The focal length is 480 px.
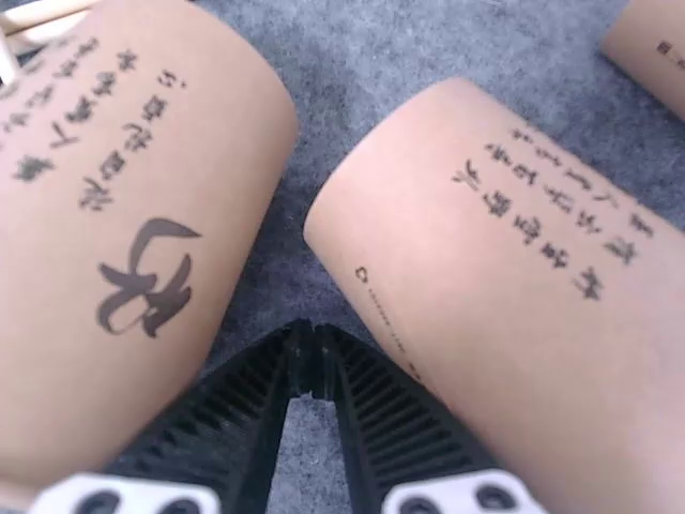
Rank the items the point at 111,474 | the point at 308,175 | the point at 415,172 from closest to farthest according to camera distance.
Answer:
1. the point at 111,474
2. the point at 415,172
3. the point at 308,175

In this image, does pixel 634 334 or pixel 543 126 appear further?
pixel 543 126

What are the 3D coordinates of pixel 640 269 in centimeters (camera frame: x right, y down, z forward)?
(4.9, 0.2, 8.2)

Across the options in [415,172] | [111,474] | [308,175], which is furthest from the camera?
[308,175]

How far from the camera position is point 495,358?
0.279 feet

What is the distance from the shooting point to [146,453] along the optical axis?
7.9cm

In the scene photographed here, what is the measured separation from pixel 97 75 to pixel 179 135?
0.02m

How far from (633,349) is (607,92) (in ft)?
0.33

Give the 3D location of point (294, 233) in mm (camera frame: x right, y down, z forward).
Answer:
(-17, -7, 139)

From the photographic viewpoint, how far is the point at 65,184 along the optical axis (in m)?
0.08

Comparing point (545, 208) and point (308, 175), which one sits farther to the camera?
point (308, 175)

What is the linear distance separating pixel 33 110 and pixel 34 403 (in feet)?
0.15

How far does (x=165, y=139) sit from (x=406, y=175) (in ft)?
0.15

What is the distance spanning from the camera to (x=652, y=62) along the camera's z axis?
0.412 feet

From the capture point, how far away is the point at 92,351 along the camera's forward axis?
7.8cm

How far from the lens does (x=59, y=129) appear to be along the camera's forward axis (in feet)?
0.26

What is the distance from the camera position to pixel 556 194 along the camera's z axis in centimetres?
9.1

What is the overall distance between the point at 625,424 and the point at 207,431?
0.07 m

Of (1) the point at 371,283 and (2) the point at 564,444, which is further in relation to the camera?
(1) the point at 371,283

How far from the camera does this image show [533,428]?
8.2 centimetres

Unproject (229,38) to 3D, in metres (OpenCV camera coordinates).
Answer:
(-0.024, -0.043, 0.096)

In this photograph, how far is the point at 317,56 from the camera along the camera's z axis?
0.15 meters

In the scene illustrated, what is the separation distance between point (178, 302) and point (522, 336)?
0.06 metres
